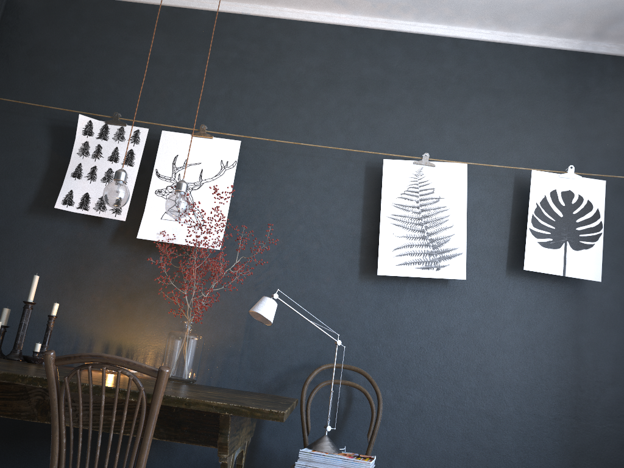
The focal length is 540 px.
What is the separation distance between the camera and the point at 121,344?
2.87 m

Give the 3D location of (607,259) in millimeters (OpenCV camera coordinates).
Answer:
(1617, 94, 2954)

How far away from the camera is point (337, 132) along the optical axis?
3.16m

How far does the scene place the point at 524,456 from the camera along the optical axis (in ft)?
8.90

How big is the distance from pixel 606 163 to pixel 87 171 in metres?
2.93

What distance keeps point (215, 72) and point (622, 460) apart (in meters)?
3.06

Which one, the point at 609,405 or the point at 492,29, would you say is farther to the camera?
the point at 492,29

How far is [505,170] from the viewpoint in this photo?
10.1 feet

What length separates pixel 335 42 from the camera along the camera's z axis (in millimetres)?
3303

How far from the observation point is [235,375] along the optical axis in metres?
2.83

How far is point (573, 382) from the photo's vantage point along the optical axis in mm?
2796

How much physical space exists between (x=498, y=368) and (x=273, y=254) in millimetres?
1338

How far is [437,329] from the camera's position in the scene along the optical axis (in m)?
2.87

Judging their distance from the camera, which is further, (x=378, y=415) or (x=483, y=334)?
(x=483, y=334)

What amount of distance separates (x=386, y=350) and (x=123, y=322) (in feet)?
4.64

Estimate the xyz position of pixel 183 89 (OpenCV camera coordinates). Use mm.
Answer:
(-768, -918, 3235)

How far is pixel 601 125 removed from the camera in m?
3.15

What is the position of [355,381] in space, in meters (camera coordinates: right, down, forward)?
(0.23, 0.72, 2.81)

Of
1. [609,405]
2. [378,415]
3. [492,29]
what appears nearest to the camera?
[378,415]

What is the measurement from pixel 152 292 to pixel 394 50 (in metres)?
2.01

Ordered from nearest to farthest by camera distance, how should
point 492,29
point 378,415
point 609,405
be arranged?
point 378,415 < point 609,405 < point 492,29

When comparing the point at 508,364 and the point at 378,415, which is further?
the point at 508,364

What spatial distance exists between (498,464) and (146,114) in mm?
2722
